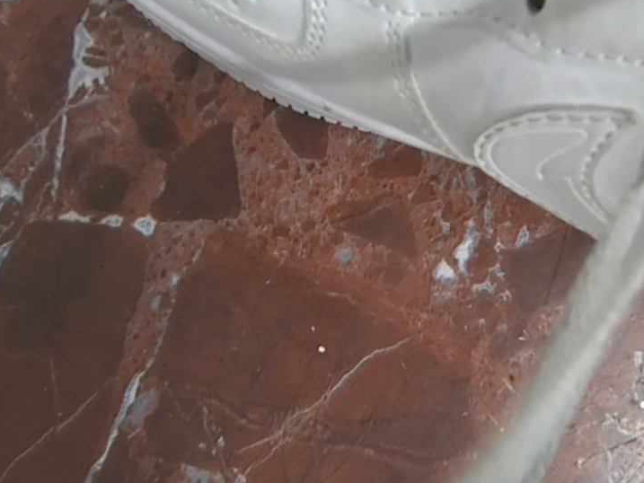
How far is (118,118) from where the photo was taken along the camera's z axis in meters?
0.186

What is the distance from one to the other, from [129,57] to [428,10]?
11.1 centimetres

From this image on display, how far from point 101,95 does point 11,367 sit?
80mm

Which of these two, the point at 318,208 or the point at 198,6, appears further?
the point at 318,208

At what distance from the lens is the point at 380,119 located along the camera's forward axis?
0.449 ft

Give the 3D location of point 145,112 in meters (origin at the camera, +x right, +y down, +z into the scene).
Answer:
(-0.050, -0.036, 0.185)

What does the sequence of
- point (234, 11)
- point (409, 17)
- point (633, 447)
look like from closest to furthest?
1. point (409, 17)
2. point (234, 11)
3. point (633, 447)

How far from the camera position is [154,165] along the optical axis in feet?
0.610

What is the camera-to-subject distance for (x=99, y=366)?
7.56 inches

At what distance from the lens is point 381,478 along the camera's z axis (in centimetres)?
18.6

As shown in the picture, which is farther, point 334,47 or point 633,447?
point 633,447

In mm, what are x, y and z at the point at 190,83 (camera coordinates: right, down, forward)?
(-37, -44, 183)

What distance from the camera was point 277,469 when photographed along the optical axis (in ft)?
0.619

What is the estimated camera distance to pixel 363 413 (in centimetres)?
18.5

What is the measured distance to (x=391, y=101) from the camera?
0.411 ft

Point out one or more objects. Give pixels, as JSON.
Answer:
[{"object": "flat white laces", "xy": [619, 270]}]

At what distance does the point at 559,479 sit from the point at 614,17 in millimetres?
141

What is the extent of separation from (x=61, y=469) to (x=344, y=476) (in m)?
0.084
